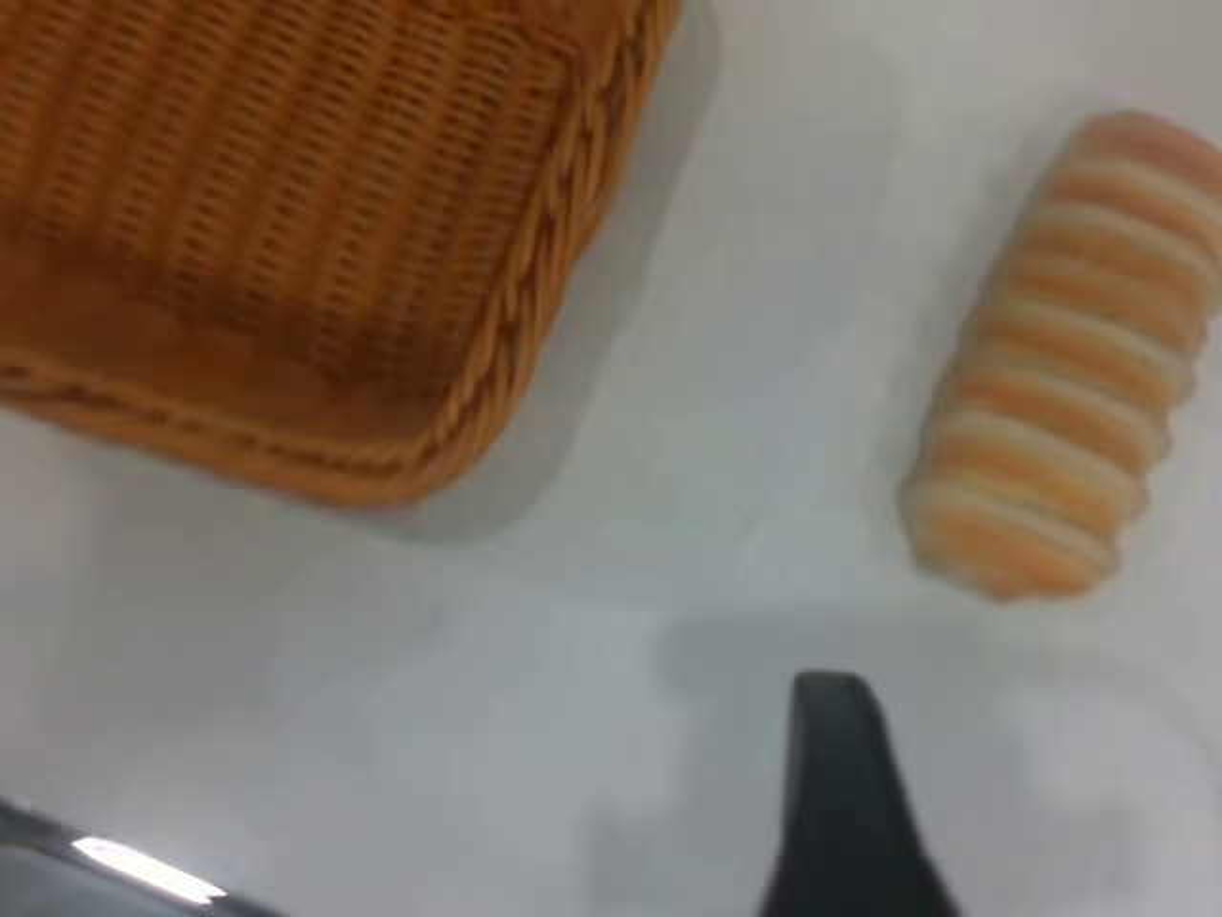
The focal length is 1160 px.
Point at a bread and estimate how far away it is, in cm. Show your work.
Position in the image: (1083, 335)
Edge pixels: (984, 590), (1173, 124)
Size in pixels = √((1173 - 984)² + (590 - 124)²) = 503 px
Actual size ≈ 14.5 cm
Depth = focal length × actual size / size in pixels = 1160 × 14.5 / 503 = 33.4 cm
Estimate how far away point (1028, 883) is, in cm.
33.5
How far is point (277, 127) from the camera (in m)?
0.37
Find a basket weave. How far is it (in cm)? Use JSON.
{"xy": [298, 224], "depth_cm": 36.7}
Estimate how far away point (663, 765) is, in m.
0.34
